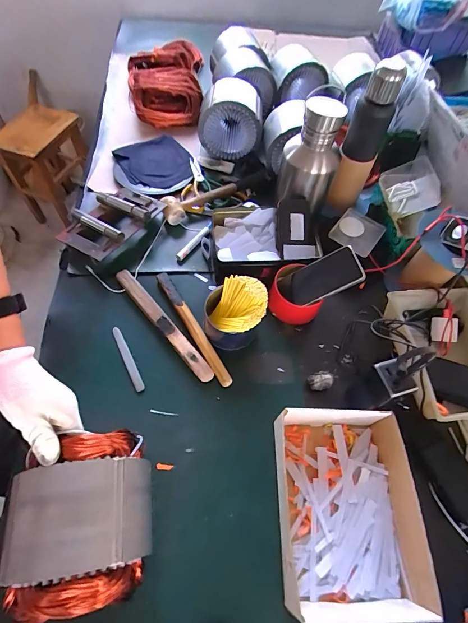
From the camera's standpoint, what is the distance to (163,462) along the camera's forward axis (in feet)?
1.70

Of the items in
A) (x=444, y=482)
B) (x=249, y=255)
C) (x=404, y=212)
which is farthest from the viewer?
(x=404, y=212)

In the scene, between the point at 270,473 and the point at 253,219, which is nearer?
the point at 270,473

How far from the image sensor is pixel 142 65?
3.324 ft

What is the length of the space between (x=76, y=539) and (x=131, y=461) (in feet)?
0.29

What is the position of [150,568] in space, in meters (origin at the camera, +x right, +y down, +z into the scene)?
(-0.111, 0.342, 0.443)

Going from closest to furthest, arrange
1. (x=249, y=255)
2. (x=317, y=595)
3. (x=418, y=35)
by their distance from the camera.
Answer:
(x=317, y=595), (x=249, y=255), (x=418, y=35)

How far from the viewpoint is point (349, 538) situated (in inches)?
18.44

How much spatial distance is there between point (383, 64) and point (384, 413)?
0.61 meters

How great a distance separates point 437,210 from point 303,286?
31.8 cm

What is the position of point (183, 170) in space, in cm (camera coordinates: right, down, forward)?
(-12.6, -35.4, 83.4)

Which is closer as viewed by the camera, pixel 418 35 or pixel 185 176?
pixel 185 176

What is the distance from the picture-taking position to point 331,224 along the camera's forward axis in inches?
29.15

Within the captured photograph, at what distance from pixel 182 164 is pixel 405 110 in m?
0.54

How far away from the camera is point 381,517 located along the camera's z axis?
481mm

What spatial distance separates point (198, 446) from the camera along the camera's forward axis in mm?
532

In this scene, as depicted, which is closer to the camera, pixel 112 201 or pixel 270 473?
pixel 270 473

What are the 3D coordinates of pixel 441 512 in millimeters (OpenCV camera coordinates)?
(319, 309, 512)

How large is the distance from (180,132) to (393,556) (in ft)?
3.36

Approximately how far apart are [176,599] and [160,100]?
1.11 metres

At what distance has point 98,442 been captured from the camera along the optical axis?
0.39 meters

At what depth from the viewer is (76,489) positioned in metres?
0.34

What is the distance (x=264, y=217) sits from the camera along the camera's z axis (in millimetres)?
716
